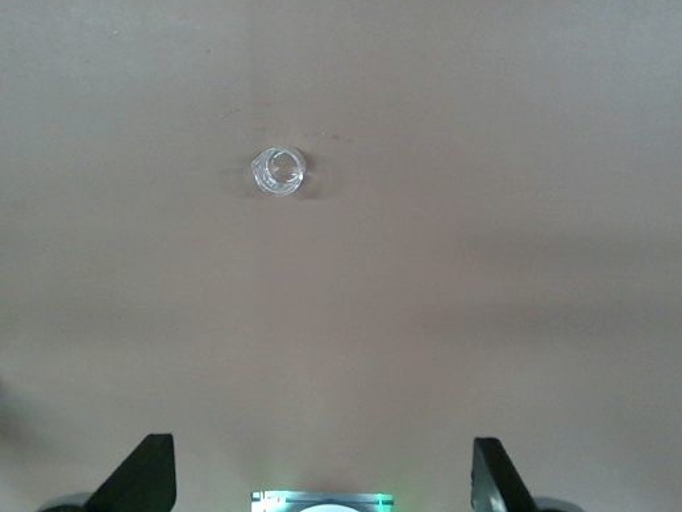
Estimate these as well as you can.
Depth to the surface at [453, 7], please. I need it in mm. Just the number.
518
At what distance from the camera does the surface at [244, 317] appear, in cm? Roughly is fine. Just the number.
63
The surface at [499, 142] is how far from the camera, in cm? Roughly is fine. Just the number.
56
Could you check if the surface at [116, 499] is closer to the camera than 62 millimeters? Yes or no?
no
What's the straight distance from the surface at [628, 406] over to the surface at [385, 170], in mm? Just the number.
444
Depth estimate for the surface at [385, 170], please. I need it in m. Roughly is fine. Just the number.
0.57
